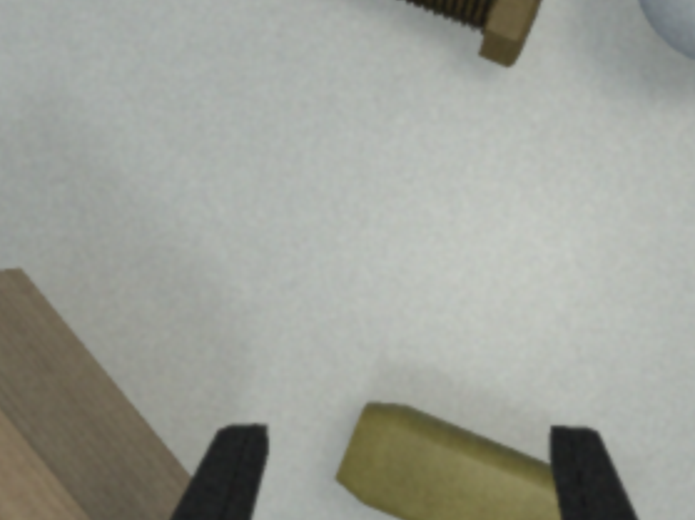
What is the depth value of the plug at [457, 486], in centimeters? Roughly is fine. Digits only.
18

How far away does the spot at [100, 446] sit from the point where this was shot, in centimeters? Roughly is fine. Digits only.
17

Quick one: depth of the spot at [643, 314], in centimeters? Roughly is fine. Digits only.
18

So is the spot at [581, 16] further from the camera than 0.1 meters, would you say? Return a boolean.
true

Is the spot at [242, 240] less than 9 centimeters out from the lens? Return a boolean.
false

